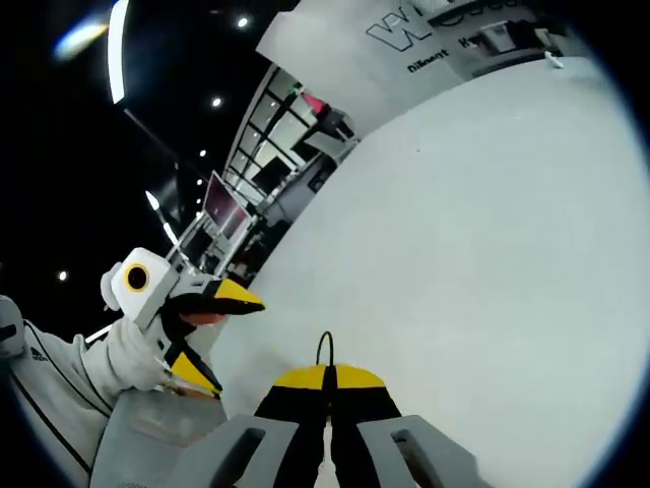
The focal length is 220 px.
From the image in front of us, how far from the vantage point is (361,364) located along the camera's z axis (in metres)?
0.169

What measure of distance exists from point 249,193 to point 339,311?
4872 millimetres

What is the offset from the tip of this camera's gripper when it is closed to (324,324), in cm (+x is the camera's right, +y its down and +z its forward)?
(-0.8, 1.6, 11.8)

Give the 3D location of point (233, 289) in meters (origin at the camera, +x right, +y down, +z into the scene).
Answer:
(-0.083, 0.027, 0.174)

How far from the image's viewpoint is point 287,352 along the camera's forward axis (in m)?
0.258

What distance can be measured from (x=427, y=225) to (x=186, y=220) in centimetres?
563.9

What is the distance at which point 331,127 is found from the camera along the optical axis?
2058 mm

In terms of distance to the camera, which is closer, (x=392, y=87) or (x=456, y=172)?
(x=456, y=172)

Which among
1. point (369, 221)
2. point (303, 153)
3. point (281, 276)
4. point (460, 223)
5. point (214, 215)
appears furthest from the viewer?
point (303, 153)

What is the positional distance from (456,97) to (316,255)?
2.251ft

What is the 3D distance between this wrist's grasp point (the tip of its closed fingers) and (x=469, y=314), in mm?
100

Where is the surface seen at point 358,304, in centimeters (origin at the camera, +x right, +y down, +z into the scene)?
(3.3, 5.0, 22.7)

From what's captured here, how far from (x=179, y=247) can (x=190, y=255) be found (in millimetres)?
1881

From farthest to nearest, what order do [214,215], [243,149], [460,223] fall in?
[243,149] > [214,215] > [460,223]

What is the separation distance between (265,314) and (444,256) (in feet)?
1.090

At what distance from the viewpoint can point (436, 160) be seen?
303mm

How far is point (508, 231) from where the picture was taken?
5.28 inches

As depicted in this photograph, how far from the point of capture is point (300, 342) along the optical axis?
0.836 feet

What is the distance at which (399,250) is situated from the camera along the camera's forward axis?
0.768ft

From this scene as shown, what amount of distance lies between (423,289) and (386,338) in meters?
0.053

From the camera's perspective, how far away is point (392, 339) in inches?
6.48

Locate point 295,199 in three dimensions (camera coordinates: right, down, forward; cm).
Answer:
(-35.1, -63.0, 222.8)

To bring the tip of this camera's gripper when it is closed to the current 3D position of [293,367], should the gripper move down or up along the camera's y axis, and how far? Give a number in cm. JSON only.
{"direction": "down", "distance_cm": 6.8}

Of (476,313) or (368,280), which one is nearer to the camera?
(476,313)

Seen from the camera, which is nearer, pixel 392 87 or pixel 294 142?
pixel 392 87

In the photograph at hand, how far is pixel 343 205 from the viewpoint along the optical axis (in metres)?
0.479

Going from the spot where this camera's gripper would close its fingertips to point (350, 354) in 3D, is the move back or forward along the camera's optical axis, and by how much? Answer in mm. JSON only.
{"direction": "forward", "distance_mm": 59}
